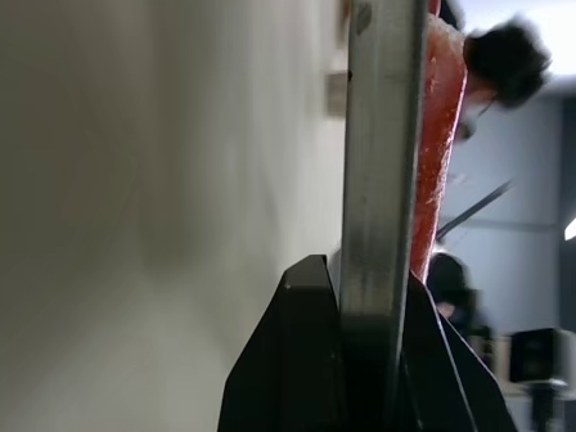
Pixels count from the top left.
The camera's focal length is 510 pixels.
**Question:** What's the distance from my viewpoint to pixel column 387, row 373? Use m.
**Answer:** Depth: 0.062 m.

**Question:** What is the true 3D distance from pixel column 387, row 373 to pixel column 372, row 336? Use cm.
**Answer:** I get 0.5 cm.

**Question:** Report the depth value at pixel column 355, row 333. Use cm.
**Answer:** Its depth is about 6.2 cm.

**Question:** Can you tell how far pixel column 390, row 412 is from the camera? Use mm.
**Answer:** Roughly 62 mm from the viewpoint.

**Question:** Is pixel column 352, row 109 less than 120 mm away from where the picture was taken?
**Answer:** Yes.

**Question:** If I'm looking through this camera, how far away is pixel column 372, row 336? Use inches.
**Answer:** Pixel column 372, row 336 sits about 2.4 in away.

